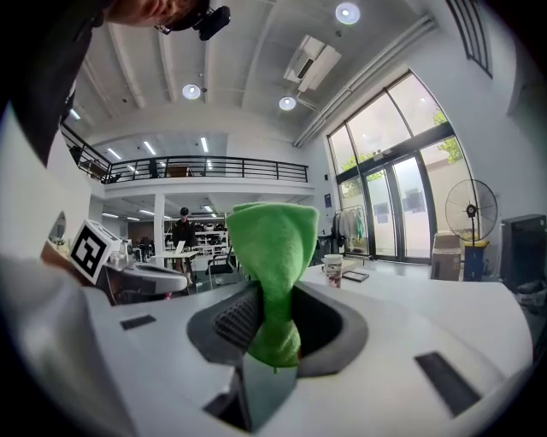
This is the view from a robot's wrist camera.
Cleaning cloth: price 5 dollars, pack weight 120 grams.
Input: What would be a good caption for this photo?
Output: A gripper holds up a piece of fabric above a white table in a bright, high-ceilinged workspace.
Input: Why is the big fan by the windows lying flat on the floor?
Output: The fan by the windows isn't lying flat; it is standing upright.
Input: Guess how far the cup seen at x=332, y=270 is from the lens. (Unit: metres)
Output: 0.52
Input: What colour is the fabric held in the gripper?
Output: The fabric in the gripper is green.
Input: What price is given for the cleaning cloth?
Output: 5 dollars
